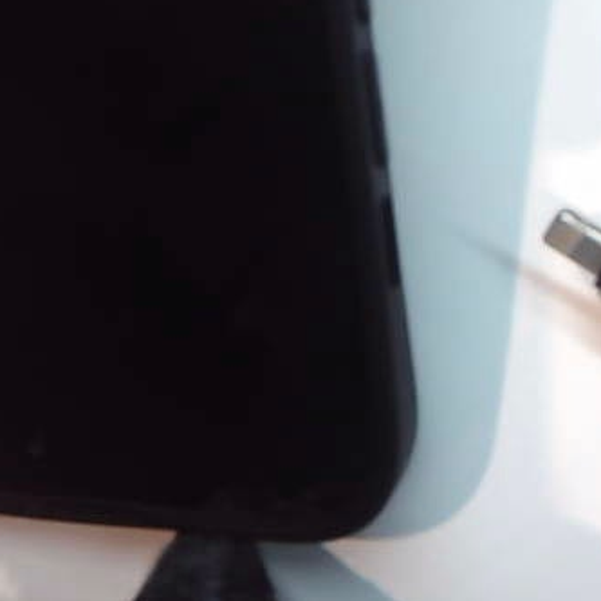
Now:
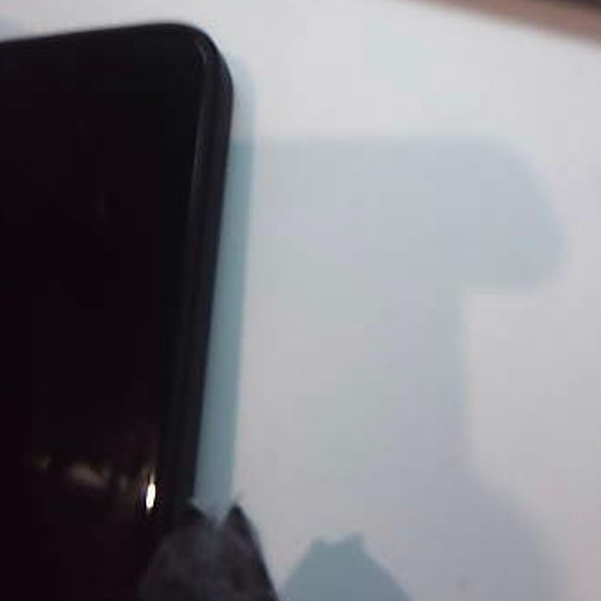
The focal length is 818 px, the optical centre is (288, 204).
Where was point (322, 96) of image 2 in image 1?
out of view
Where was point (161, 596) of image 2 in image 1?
on the gripper
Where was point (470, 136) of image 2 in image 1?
out of view
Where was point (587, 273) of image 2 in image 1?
out of view
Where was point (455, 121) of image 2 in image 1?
out of view
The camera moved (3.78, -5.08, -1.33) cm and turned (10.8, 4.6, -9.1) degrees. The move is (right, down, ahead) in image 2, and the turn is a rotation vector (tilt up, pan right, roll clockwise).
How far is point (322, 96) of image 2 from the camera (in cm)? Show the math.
Same point in image 1: out of view, so can't triangulate
Estimated depth: about 14.7 cm
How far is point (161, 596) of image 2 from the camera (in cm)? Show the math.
Same point in image 1: it moves with the camera, so can't triangulate
Estimated depth: about 8.0 cm
